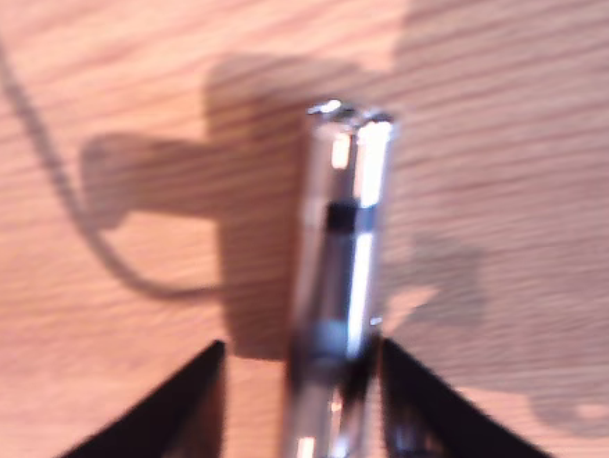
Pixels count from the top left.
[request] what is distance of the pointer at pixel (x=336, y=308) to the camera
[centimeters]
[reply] 11.7 cm
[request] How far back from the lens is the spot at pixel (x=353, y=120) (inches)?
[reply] 4.3 in
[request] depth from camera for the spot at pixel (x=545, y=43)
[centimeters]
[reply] 10.9 cm
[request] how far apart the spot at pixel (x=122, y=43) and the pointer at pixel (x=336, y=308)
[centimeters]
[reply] 6.5 cm
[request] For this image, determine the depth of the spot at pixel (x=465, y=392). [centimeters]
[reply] 13.6 cm
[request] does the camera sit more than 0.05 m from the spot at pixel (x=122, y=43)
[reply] Yes
